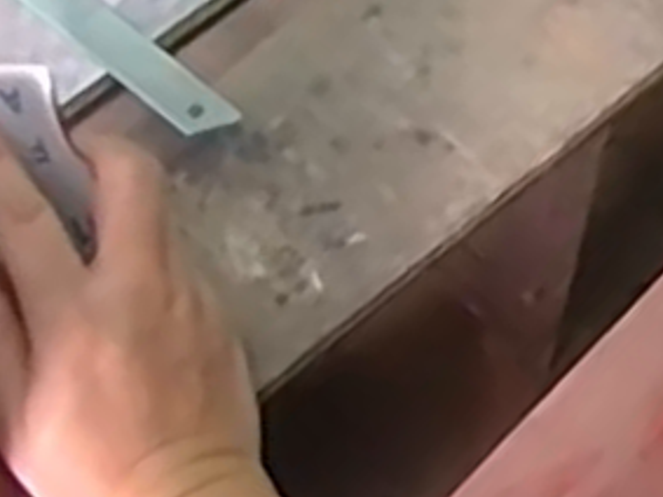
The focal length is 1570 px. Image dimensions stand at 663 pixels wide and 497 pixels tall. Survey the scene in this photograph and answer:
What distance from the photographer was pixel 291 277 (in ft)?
1.691

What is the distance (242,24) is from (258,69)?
0.020 meters

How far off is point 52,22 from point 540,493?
31.8 cm

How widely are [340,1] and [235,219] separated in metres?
0.093

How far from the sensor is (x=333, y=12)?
0.560m

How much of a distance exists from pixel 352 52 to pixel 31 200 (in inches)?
5.68

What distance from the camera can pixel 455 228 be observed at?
520 millimetres

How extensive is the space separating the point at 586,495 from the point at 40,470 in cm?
33.7

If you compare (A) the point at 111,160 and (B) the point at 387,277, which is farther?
(B) the point at 387,277

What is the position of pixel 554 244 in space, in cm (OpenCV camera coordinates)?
(13.6, -0.2, 95.8)

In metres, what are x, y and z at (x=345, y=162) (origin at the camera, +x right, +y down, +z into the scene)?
(0.005, -0.029, 0.533)

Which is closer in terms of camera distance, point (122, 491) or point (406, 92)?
point (122, 491)

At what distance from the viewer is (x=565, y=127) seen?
0.531 meters

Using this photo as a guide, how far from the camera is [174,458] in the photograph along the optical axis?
449mm

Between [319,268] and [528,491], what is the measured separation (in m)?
0.244

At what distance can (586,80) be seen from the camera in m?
0.535

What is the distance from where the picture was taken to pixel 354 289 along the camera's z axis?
51.0 cm

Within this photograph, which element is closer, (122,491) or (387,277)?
(122,491)

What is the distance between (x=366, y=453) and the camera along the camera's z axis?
3.633 feet

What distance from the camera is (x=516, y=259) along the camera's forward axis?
0.967 m

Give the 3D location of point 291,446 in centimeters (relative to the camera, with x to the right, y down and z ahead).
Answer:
(-2.7, 13.7, 108.3)
